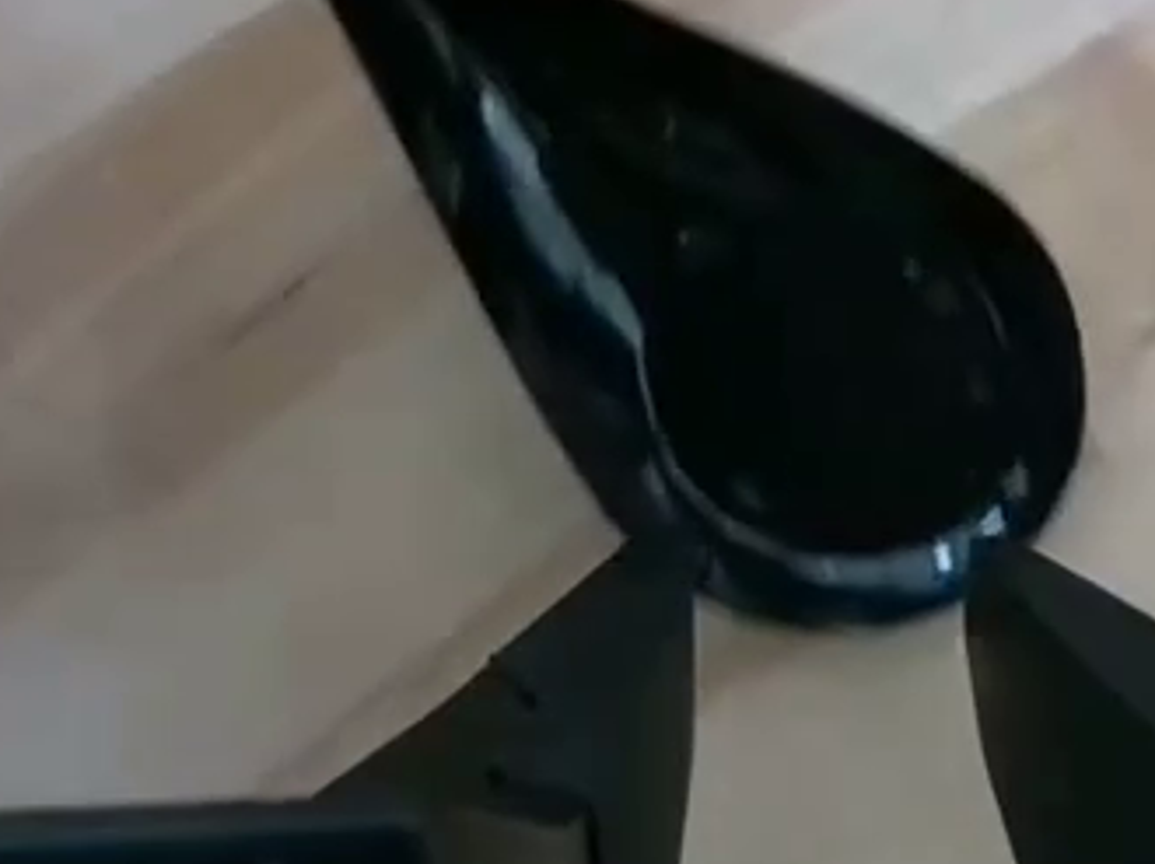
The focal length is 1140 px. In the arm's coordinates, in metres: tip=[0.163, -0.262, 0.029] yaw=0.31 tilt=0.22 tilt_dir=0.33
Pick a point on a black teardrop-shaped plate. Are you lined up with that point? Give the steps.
Black teardrop-shaped plate: pixel (768, 299)
Where the gripper would land: (819, 535)
Gap right in the picture ~ -0.005 m
Gap up in the picture ~ 0.026 m
Picture right, in the arm's axes = (cos(yaw), sin(yaw)) = (cos(0.31), sin(0.31)) = (0.952, 0.305)
Picture up, in the arm's axes = (-sin(yaw), cos(yaw)) = (-0.305, 0.952)
Move = gap right * picture right + gap up * picture up = -0.005 * (0.952, 0.305) + 0.026 * (-0.305, 0.952) = (-0.013, 0.023) m
Goal = tip + move = (0.163, -0.262) + (-0.013, 0.023) = (0.150, -0.239) m
Distance to move = sqrt((-0.013)**2 + 0.023**2) = 0.026 m
Lined up (within 0.02 m)? 0.026 >= 0.02, so no
